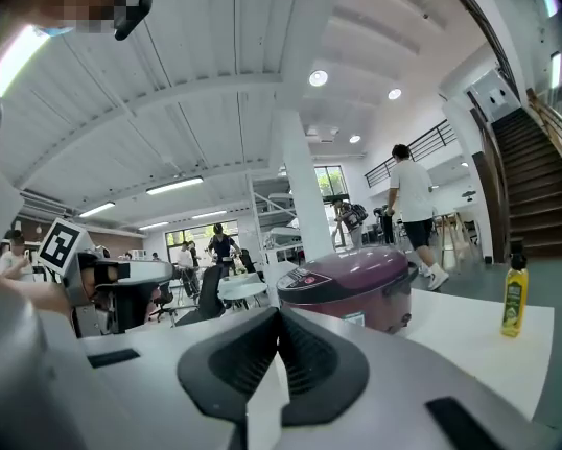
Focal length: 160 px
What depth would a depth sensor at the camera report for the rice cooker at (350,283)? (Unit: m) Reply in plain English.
Looks like 0.28 m.
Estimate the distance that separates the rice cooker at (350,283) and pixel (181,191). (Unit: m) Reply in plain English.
Estimated: 4.61 m.
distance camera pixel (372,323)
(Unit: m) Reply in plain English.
It's roughly 0.26 m from the lens.
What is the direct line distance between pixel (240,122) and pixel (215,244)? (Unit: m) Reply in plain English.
Looks like 2.25 m.
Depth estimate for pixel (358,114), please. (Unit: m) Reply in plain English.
Looks like 5.99 m.
